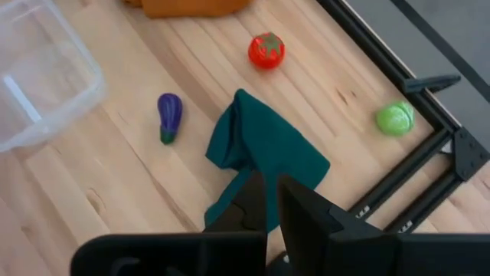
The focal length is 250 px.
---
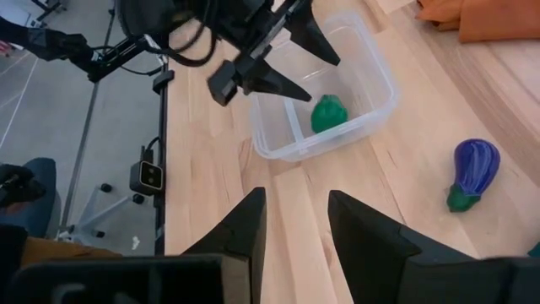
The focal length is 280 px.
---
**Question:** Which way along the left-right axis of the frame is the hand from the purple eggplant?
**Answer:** left

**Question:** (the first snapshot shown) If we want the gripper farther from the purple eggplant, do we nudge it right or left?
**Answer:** right

